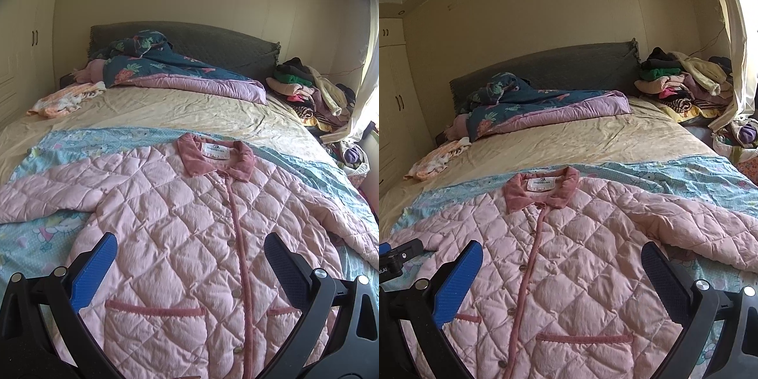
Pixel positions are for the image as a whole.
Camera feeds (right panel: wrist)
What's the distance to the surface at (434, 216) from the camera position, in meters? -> The camera is 0.539 meters from the surface at (434, 216).
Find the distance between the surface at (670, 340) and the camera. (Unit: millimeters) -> The camera is 188 millimeters from the surface at (670, 340).
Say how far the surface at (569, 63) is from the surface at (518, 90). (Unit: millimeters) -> Around 681 millimeters, point to point.
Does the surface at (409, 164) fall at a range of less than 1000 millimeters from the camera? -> no
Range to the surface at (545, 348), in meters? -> Around 0.214 meters.
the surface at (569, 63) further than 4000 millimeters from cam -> no
